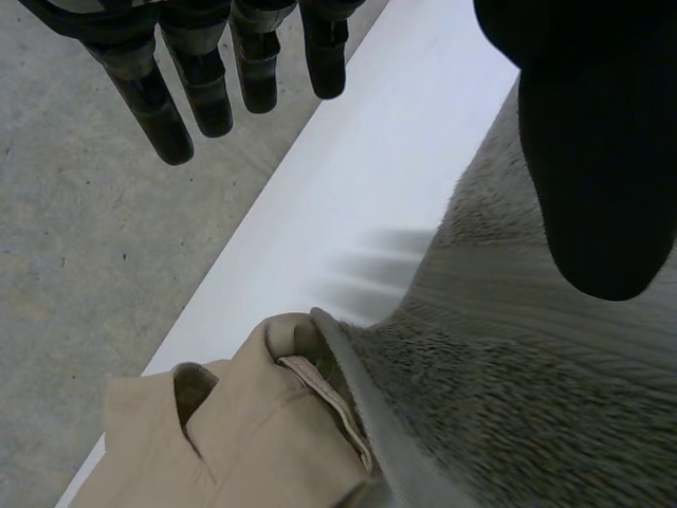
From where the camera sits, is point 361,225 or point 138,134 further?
point 138,134

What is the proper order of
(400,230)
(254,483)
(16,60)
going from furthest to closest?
1. (16,60)
2. (400,230)
3. (254,483)

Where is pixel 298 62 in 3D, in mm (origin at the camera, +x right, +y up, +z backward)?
(-61, 291, -617)

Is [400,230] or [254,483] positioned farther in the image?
[400,230]

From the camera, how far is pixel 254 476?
140mm

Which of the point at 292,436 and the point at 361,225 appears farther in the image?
the point at 361,225

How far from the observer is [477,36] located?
13.35 inches

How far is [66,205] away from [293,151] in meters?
0.292

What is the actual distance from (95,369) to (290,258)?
32.7 centimetres

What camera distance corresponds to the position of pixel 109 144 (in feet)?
1.652

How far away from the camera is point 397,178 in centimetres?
30.6

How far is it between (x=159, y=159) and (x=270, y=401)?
472 millimetres

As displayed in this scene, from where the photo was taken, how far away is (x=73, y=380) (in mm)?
505

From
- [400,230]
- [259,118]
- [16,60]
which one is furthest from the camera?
[259,118]

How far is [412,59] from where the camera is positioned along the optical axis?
0.427m

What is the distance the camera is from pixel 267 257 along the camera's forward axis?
1.389 feet

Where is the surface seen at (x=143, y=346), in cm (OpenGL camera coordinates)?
(-25.7, -11.7, -54.2)

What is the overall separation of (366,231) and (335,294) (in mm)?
52

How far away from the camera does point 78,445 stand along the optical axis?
51.3cm

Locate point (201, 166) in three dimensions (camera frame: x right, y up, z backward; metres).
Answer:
(-0.187, 0.123, -0.560)

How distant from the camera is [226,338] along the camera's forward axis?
386 mm

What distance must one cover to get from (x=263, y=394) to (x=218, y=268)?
422mm

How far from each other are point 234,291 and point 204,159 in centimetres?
21.8
